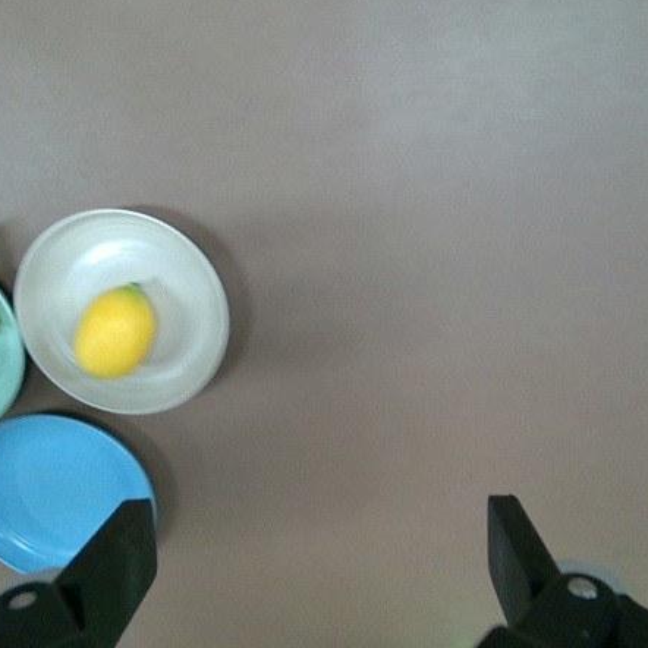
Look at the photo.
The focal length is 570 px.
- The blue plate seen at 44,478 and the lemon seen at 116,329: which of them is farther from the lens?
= blue plate
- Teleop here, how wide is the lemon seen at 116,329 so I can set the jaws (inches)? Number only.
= 3.2
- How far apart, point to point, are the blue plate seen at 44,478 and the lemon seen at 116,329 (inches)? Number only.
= 8.9
